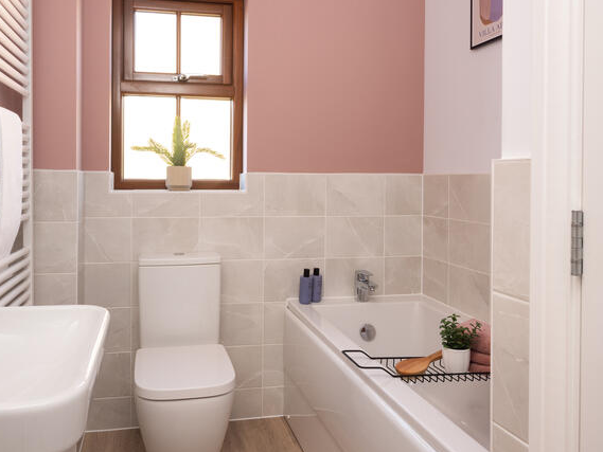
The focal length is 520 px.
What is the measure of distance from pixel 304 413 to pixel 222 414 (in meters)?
0.51

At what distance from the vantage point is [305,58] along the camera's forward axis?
2588 mm

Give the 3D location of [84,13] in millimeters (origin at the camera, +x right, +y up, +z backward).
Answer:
(-1012, 990, -2260)

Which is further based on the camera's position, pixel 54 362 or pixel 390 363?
pixel 390 363

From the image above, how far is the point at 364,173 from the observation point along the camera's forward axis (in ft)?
8.93

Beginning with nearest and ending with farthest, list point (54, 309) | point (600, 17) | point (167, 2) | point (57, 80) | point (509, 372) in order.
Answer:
point (600, 17) → point (509, 372) → point (54, 309) → point (57, 80) → point (167, 2)

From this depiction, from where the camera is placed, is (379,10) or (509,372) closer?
(509,372)

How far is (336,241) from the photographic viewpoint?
269 cm

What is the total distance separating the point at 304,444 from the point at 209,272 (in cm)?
86

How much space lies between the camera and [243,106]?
8.85ft

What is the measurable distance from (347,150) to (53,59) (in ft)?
4.80

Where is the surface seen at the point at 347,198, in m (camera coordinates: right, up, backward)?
(0.23, 0.15, -2.69)

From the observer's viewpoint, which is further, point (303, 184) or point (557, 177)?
point (303, 184)

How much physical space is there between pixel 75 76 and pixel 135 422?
1634mm

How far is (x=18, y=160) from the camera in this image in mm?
1634

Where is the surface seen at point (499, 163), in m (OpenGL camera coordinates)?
(0.36, 0.12, -0.97)

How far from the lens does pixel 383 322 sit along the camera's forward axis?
268cm

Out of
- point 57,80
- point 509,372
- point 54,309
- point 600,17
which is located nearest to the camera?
point 600,17

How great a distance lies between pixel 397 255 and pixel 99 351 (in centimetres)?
201

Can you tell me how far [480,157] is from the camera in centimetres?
237

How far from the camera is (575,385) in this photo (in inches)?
32.8

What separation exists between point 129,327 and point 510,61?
81.4 inches

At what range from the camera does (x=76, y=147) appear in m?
2.15
